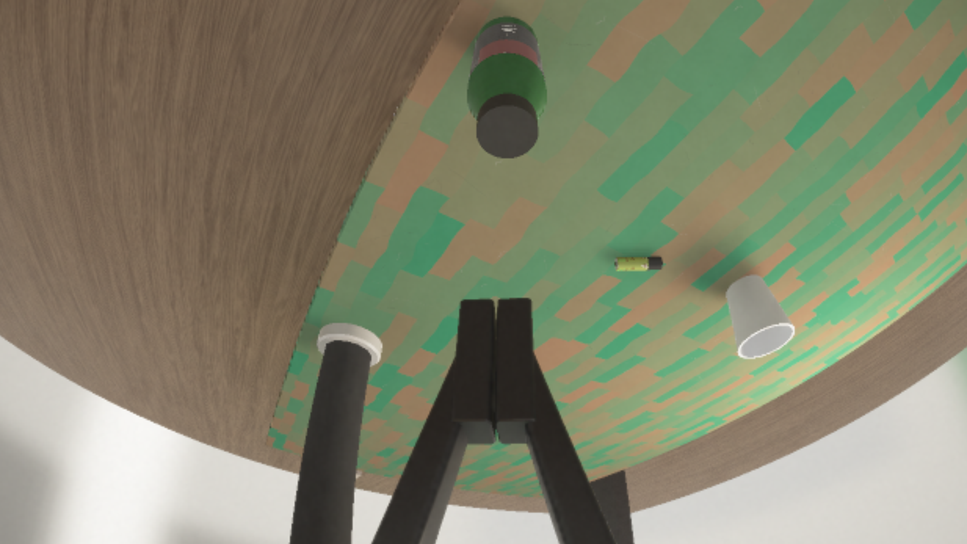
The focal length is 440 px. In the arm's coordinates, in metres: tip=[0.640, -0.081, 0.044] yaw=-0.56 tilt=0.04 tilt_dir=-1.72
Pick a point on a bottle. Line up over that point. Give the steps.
Bottle: at (507, 87)
Spot straight below the gripper: (498, 140)
Error right in the picture ≈ 0.005 m
Error up in the picture ≈ 0.020 m
Picture right, in the arm's axes = (cos(yaw), sin(yaw)) = (cos(-0.56), sin(-0.56)) = (0.847, -0.531)
Picture up, in the arm's axes = (-sin(yaw), cos(yaw)) = (0.531, 0.847)
Move = error right · picture right + error up · picture up = 0.005 · (0.847, -0.531) + 0.020 · (0.531, 0.847) = (0.015, 0.014) m
Target = tip + move = (0.640, -0.081) + (0.015, 0.014) = (0.655, -0.067) m
Length of the move = √(0.015² + 0.014²) = 0.021 m
Lined up before moving (within 0.02 m)? 0.021 ≥ 0.02, so no
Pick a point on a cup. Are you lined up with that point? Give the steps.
Cup: at (756, 317)
Spot straight below the gripper: (498, 140)
Error right in the picture ≈ 0.273 m
Error up in the picture ≈ -0.272 m
Picture right, in the arm's axes = (cos(yaw), sin(yaw)) = (cos(-0.56), sin(-0.56)) = (0.847, -0.531)
Picture up, in the arm's axes = (-sin(yaw), cos(yaw)) = (0.531, 0.847)
Move = error right · picture right + error up · picture up = 0.273 · (0.847, -0.531) + (-0.272) · (0.531, 0.847) = (0.087, -0.375) m
Target = tip + move = (0.640, -0.081) + (0.087, -0.375) = (0.727, -0.456) m
Length of the move = √(0.087² + (-0.375)²) = 0.385 m
Lined up (within 0.02 m)? 0.385 ≥ 0.02, so no
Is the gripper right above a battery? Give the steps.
Battery: at (638, 264)
Spot straight below the gripper: (498, 140)
Error right in the picture ≈ 0.131 m
Error up in the picture ≈ -0.225 m
Picture right, in the arm's axes = (cos(yaw), sin(yaw)) = (cos(-0.56), sin(-0.56)) = (0.847, -0.531)
Picture up, in the arm's axes = (-sin(yaw), cos(yaw)) = (0.531, 0.847)
Move = error right · picture right + error up · picture up = 0.131 · (0.847, -0.531) + (-0.225) · (0.531, 0.847) = (-0.009, -0.260) m
Target = tip + move = (0.640, -0.081) + (-0.009, -0.260) = (0.631, -0.341) m
Length of the move = √((-0.009)² + (-0.260)²) = 0.260 m
Lined up (within 0.02 m)? 0.260 ≥ 0.02, so no
